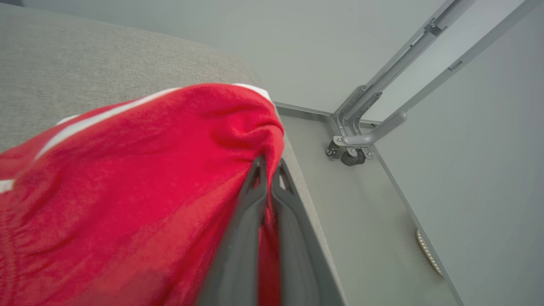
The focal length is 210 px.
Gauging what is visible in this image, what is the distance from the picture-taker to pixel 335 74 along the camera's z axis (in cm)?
74.6

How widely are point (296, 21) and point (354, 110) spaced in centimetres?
51.0

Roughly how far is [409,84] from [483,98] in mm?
264

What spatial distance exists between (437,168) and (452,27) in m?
0.510

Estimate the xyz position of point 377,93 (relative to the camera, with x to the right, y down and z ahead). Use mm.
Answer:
(448, -239, 868)

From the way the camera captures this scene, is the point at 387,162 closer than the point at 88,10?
No

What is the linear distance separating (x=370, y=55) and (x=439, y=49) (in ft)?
0.982

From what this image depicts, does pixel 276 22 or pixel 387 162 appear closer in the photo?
pixel 276 22

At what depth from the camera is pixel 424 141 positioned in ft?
2.332

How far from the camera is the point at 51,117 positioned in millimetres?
137

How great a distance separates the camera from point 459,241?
0.553 meters

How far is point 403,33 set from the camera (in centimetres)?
67.3

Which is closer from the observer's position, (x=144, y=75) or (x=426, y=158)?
(x=144, y=75)

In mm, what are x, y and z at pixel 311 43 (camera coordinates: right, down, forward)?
(121, -316, 614)

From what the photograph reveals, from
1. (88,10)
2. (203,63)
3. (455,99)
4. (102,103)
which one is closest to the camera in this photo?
(102,103)

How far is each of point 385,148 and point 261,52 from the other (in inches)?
20.94

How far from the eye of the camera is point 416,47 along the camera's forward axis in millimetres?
741

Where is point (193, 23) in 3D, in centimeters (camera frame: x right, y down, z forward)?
(-18.4, -30.1, 48.6)

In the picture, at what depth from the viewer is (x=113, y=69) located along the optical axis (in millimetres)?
184

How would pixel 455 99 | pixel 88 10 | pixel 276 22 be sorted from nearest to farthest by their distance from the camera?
pixel 88 10, pixel 276 22, pixel 455 99

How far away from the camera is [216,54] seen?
0.281 meters

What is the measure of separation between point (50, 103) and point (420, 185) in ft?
2.773

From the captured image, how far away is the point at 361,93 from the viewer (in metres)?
0.890
